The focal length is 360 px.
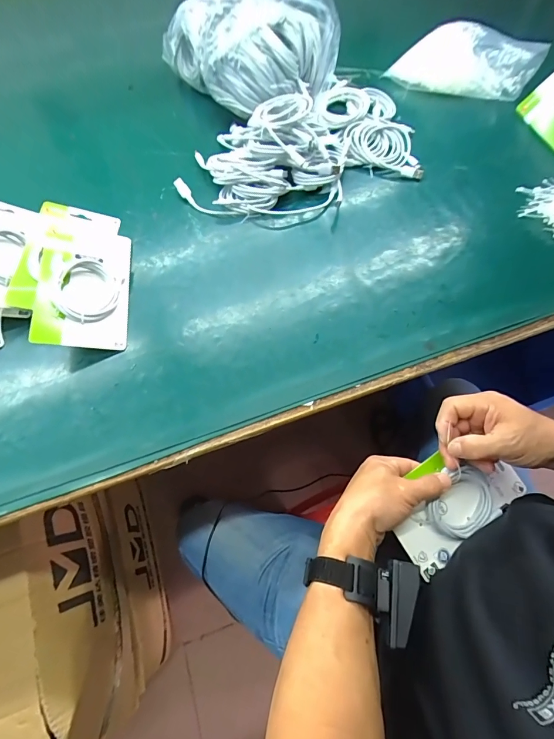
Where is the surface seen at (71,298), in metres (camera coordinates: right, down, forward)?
(-0.247, -0.086, 0.431)

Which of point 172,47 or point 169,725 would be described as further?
point 169,725

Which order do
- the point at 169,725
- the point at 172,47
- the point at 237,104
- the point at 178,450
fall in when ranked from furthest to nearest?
the point at 169,725, the point at 172,47, the point at 237,104, the point at 178,450

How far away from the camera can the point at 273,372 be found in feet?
1.387

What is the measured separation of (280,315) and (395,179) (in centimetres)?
31.5

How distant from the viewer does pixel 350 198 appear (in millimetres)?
538

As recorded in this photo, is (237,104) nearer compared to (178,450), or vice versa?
(178,450)

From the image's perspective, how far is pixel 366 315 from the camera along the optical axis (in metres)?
0.455

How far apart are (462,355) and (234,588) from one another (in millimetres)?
466

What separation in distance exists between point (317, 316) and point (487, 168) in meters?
0.430

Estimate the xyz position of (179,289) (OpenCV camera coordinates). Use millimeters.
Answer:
(-131, -107, 481)

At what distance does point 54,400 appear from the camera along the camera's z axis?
0.413 m

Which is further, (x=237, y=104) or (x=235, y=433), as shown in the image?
(x=237, y=104)

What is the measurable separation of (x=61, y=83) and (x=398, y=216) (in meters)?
1.040

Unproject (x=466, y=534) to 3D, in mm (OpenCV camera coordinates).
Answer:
(209, 181, 395)

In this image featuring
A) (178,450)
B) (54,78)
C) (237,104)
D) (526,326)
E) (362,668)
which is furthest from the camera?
(54,78)

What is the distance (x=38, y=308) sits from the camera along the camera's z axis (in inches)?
16.26

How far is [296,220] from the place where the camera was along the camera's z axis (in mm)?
526

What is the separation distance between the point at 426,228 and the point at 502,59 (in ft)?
1.505

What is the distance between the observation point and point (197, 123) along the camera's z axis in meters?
0.643

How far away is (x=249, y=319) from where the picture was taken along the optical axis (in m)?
0.454

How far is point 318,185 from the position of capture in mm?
550

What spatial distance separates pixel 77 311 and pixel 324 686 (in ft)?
1.437
